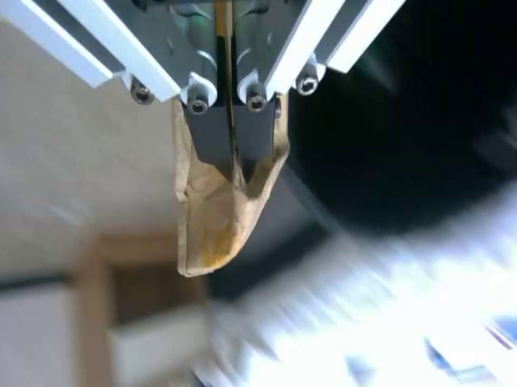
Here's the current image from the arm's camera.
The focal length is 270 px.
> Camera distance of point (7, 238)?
It's 757mm away.
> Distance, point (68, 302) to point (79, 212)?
approx 397mm
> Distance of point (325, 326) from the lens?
Roughly 799mm from the viewpoint.
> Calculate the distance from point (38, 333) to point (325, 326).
Best guess: 1021mm.
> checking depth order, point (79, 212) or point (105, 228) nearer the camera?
Point (79, 212) is in front.
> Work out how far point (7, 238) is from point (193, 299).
Just about 623mm.
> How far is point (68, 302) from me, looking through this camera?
1001mm, roughly.
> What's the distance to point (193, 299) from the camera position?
Point (193, 299) sits about 1122mm away.
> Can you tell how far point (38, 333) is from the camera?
Maybe 956mm.
